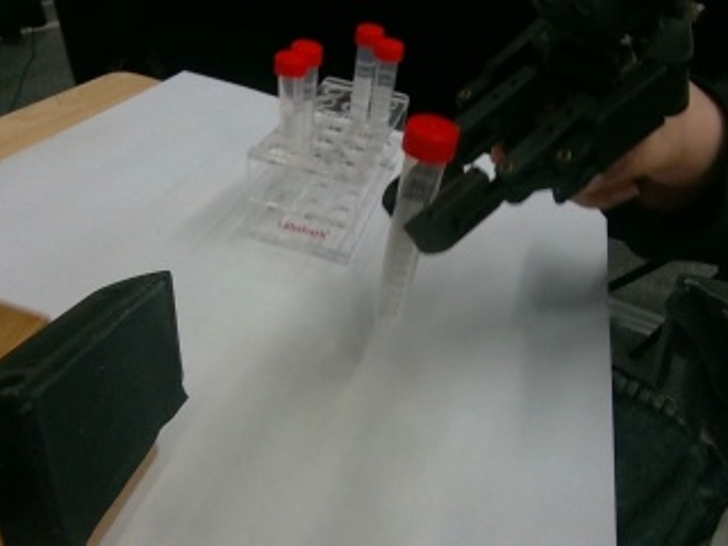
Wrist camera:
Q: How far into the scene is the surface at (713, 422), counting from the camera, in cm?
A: Roughly 7.4cm from the viewpoint.
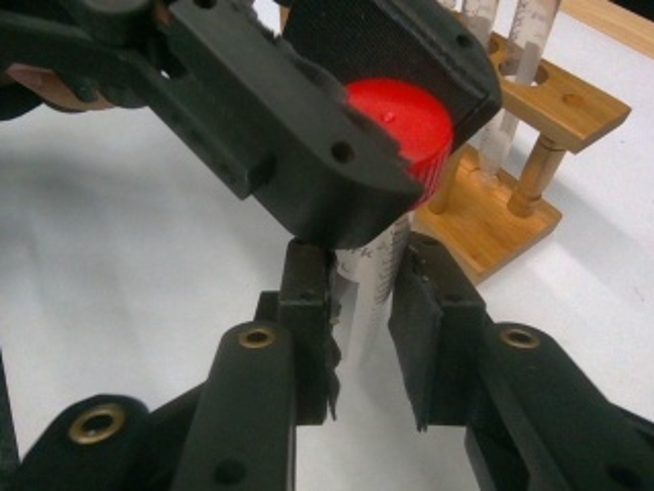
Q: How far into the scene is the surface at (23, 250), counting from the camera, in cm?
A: Roughly 24.9cm from the viewpoint.
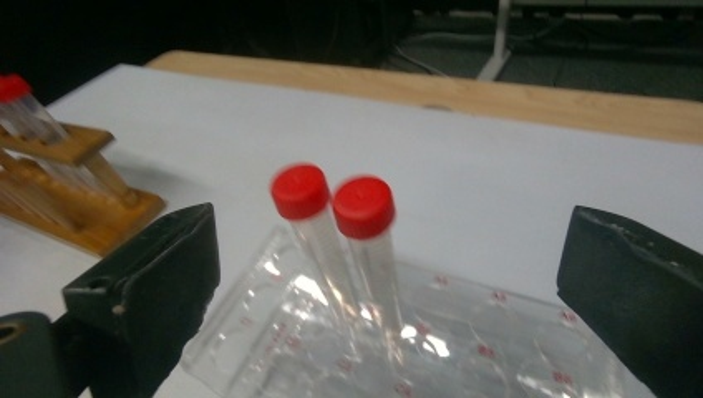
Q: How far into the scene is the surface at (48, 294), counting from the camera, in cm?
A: Roughly 28.4cm from the viewpoint.
